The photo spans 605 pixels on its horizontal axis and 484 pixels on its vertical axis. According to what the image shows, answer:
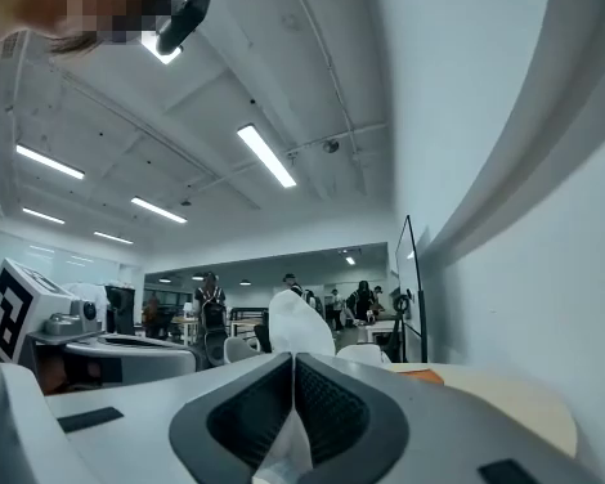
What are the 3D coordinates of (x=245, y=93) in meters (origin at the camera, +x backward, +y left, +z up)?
(-1.964, 0.666, 1.779)

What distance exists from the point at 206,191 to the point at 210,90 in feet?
7.66

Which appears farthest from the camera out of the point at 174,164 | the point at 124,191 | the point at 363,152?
the point at 124,191

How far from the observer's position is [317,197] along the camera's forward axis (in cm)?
403.9

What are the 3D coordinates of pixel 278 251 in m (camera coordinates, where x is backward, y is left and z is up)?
(-4.010, 0.497, -0.200)

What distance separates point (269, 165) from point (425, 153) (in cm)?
185.7

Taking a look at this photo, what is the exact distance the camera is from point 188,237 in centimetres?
507.7

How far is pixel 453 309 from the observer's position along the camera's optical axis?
1235mm

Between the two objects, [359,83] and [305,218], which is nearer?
[359,83]

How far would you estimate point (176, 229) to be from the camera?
5345mm

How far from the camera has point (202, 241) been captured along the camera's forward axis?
15.847 feet

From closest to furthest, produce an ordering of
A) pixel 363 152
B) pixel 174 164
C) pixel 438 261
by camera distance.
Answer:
pixel 438 261 → pixel 363 152 → pixel 174 164

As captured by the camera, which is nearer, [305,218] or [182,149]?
[182,149]

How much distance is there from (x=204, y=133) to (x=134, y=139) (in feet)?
4.03

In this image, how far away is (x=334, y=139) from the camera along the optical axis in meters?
2.27

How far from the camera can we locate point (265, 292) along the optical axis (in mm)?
5218

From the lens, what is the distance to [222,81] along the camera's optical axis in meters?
1.78

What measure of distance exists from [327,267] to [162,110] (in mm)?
4969

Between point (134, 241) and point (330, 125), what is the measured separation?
637.5 cm

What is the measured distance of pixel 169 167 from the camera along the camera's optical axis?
315.3 centimetres

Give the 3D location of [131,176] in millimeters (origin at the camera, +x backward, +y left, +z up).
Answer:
(-3166, 3525, 1416)

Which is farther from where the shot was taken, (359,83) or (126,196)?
(126,196)

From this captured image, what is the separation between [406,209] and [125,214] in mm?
6807
